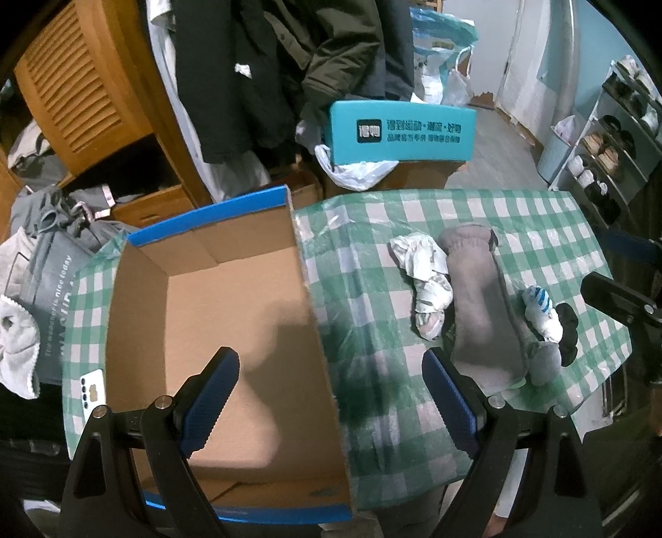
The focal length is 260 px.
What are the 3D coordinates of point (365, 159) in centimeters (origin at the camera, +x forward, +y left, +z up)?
(47.8, -7.3, 24.4)

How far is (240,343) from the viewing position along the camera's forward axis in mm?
289

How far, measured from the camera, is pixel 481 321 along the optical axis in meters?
0.246

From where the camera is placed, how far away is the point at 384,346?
268 mm

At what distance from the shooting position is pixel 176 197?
2.183 ft

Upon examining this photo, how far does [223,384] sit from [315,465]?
0.682 feet

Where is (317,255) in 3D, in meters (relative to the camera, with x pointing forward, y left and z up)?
(0.332, 0.016, 0.030)

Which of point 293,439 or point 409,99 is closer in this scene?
point 293,439

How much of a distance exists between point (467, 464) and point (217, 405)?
276 millimetres

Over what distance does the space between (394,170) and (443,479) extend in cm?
56.1

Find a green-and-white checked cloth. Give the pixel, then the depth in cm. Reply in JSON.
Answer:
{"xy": [517, 215], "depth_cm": 35.8}

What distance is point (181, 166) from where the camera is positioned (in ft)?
1.981

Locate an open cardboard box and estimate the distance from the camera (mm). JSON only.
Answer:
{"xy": [232, 315], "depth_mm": 306}

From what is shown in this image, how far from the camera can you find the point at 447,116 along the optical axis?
421mm

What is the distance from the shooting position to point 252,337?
0.292 meters

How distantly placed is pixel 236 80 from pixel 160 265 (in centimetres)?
38.2

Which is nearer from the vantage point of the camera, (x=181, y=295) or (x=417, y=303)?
(x=417, y=303)

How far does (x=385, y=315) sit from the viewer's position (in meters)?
0.285

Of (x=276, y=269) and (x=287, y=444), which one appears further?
(x=276, y=269)

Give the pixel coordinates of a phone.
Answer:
(92,391)
